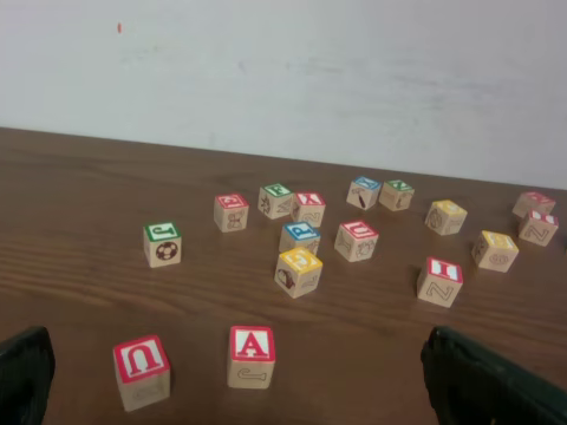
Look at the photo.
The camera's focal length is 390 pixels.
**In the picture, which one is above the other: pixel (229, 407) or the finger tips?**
the finger tips

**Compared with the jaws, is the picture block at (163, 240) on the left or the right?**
left

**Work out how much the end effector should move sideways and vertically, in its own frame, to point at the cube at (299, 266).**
5.7 cm to the right and 12.1 cm down

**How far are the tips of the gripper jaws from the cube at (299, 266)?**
about 25.4 cm

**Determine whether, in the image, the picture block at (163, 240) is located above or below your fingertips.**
above

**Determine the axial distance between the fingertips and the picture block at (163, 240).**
about 23.8 cm

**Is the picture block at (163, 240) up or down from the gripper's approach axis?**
down

